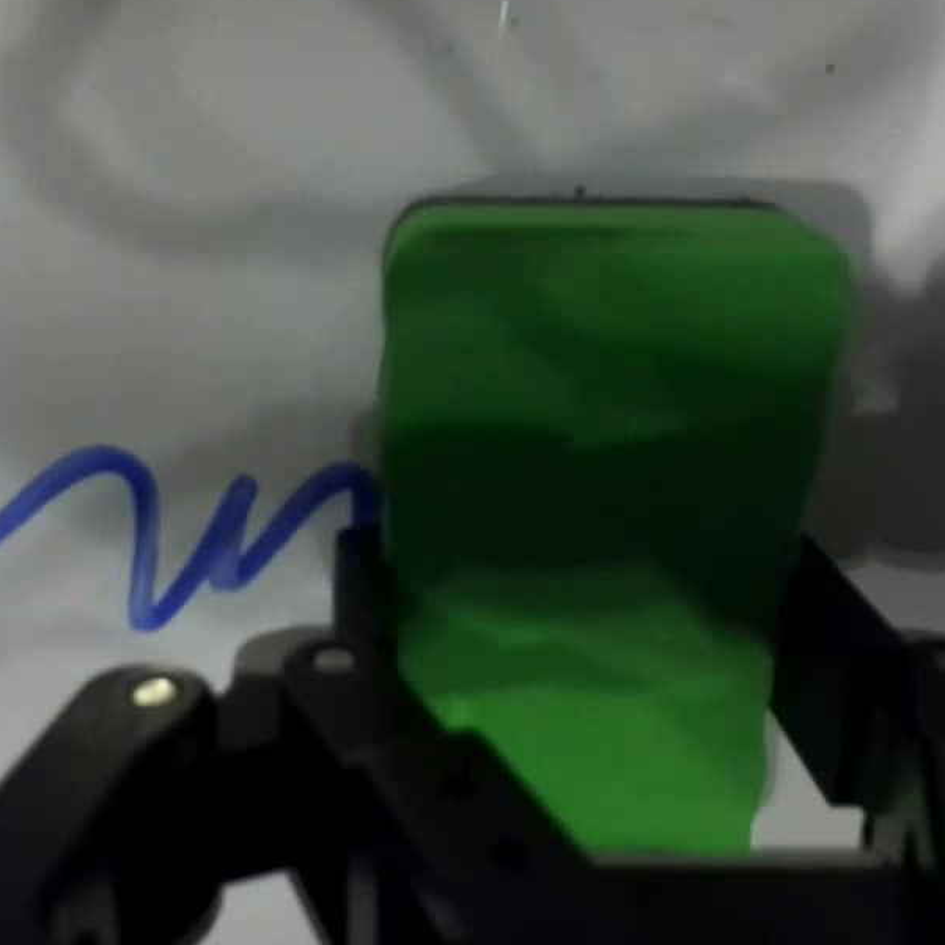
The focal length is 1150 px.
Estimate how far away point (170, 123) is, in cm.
15.2
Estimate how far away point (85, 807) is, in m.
0.099
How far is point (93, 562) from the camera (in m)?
0.181
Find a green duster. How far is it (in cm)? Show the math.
Location: (609, 485)
Edges: (384, 515), (801, 532)
Size in pixels = √((801 - 384)² + (532 - 515)²) = 417 px
Actual size ≈ 5.3 cm
Distance = focal length · actual size / size in pixels = 1150 · 5.3 / 417 = 14.6 cm
